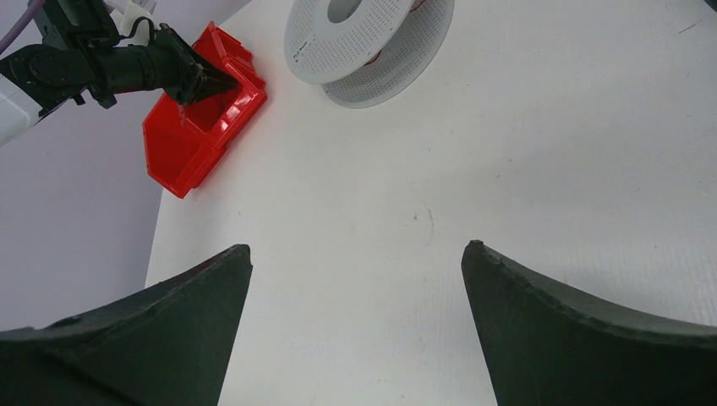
* **fingers to the white spool located at [362, 46] forward along the gripper's axis (cm):** 27.5
